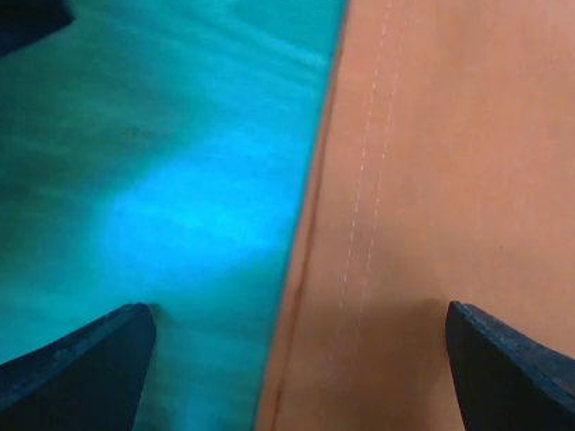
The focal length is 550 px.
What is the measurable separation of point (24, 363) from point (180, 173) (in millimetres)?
72

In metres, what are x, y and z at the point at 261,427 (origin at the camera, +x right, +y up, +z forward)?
(-0.007, -0.060, 0.151)

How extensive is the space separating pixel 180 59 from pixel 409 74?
0.066 metres

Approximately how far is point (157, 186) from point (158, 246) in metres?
0.017

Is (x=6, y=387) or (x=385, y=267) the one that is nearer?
(x=6, y=387)

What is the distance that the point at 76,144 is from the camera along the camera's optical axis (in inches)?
6.30

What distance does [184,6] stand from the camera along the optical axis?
0.164 meters

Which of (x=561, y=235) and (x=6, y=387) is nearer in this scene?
(x=6, y=387)

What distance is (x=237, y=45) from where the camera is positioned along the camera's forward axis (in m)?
0.163

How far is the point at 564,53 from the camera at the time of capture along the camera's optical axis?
162 mm

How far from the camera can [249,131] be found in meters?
0.160

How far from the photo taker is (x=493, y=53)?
16.2cm

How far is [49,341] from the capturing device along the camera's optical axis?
0.154 m

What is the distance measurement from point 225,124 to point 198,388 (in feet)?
0.248

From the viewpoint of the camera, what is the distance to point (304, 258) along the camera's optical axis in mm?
156

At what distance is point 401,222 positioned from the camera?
157mm

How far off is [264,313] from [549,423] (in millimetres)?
87

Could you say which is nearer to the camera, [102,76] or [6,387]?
[6,387]

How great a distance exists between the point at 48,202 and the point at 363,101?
0.094 metres

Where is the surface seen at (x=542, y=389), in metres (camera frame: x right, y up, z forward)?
(0.042, -0.028, 0.085)

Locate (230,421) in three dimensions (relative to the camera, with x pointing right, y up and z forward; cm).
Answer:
(-1.6, -5.9, 15.2)
